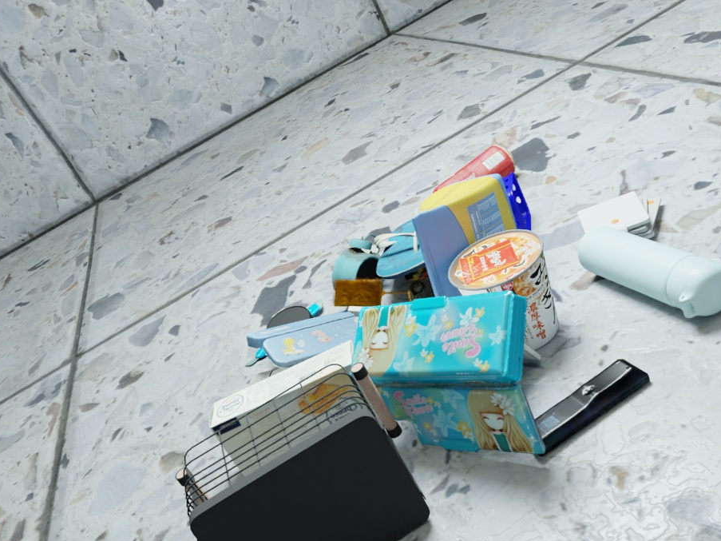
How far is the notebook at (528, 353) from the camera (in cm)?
92.9
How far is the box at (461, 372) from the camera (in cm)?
81.7
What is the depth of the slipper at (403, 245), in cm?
119.4
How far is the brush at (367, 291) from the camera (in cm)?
114.6
